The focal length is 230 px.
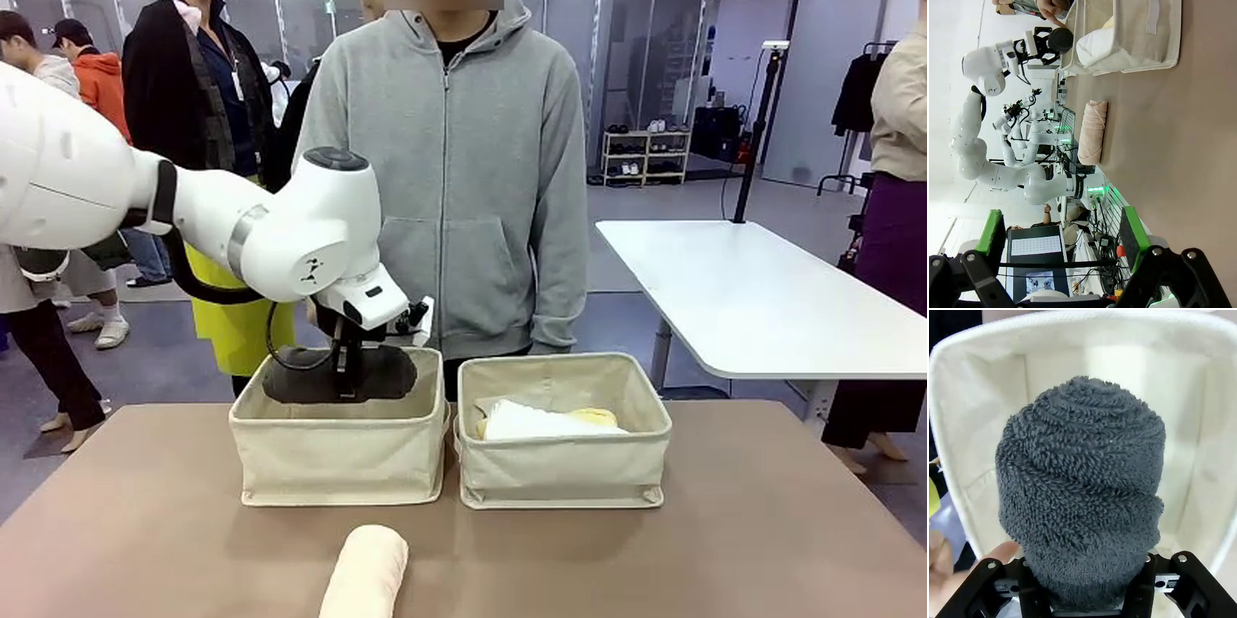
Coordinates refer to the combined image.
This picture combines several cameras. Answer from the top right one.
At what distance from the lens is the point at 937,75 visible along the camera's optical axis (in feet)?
13.103

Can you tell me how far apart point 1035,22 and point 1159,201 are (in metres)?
5.231

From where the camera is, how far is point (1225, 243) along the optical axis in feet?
0.818

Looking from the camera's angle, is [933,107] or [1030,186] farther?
[933,107]

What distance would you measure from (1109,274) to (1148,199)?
26.06 inches

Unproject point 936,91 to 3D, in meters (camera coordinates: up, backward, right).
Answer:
(1.332, -4.064, -3.027)

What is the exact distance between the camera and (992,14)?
413.4 centimetres

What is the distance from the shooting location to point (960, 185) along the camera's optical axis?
4660mm

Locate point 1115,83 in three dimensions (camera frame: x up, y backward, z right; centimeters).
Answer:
(21.5, -68.4, 10.0)

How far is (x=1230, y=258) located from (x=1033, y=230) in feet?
4.610

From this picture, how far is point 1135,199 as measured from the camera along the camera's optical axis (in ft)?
1.719

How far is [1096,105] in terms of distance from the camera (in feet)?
2.368

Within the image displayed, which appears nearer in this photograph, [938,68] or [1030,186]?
[1030,186]

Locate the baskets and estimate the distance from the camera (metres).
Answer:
(1134, 38), 0.348 metres

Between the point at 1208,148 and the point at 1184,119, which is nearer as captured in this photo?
the point at 1208,148

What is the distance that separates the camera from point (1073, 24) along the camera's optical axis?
751mm

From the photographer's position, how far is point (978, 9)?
398.2 cm

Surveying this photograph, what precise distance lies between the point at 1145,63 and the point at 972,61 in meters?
0.506
